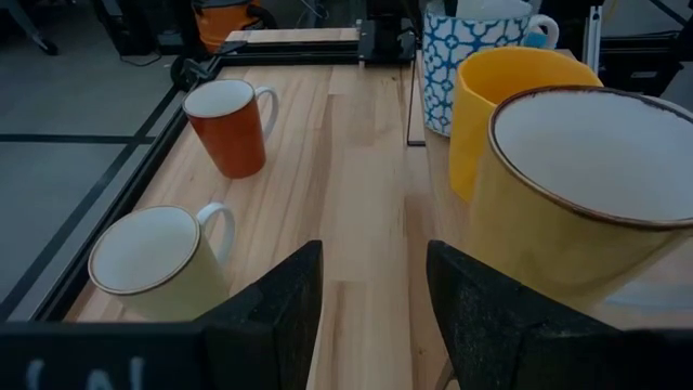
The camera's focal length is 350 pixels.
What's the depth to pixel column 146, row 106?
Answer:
About 2.284 m
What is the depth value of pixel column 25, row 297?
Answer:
About 1.366 m
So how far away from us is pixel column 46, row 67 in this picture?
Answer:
About 2.734 m
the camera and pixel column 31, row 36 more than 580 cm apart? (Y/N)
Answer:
N
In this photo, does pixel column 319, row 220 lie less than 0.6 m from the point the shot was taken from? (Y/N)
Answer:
Y
